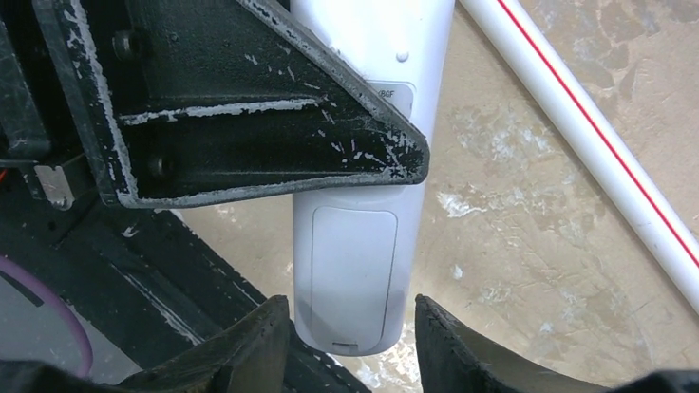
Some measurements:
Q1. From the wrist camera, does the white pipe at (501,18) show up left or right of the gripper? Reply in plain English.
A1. From what I can see, right.

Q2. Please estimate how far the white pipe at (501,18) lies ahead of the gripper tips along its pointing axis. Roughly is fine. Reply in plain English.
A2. Something like 178 mm.

